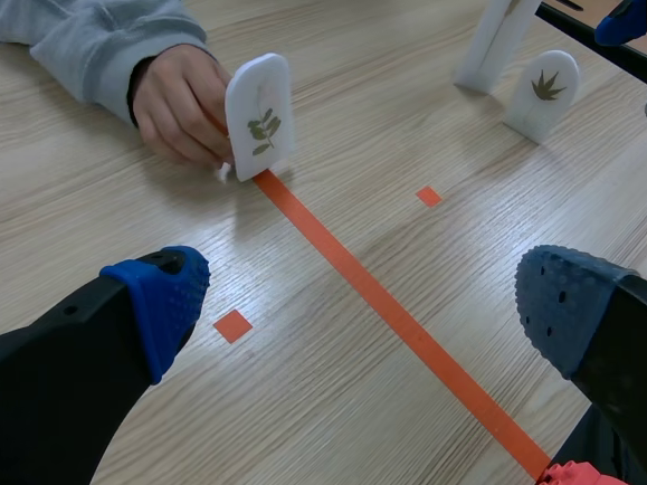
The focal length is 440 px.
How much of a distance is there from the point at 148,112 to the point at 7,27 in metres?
0.198

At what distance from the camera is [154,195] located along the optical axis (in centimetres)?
36.2

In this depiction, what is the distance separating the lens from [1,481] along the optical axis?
0.063 m

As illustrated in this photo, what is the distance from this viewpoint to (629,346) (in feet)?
0.266

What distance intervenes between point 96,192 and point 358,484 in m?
0.292

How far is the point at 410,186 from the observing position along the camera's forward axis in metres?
0.410

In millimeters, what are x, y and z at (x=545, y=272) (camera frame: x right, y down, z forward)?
(53, 7, 103)

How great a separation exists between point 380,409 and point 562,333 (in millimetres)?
215

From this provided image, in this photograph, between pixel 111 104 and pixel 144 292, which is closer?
pixel 144 292

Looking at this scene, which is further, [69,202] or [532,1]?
[532,1]

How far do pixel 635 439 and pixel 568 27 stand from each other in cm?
73.9

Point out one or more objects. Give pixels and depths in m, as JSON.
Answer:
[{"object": "tall narrow card", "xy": [506, 27], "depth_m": 0.452}, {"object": "star-shaped leaf", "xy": [544, 91], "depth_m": 0.442}]

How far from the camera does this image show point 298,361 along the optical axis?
0.301 metres

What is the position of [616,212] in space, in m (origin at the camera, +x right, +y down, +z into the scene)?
(0.290, -0.029, 0.429)

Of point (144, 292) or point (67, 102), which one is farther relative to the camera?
point (67, 102)

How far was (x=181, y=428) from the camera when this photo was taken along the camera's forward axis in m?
0.267

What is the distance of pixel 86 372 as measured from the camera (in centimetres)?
7.8

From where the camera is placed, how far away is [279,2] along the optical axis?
549mm
